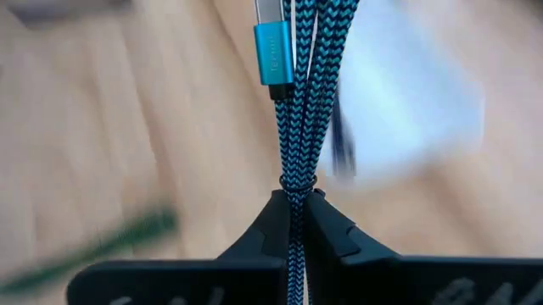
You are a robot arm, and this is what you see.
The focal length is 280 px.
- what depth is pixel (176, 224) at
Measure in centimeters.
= 27.7
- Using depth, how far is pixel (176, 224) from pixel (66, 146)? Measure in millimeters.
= 172
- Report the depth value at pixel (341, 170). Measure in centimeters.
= 28.5
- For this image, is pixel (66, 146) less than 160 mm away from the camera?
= nope
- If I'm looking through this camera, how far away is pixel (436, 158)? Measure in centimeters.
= 28.6
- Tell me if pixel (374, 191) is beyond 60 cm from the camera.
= nope
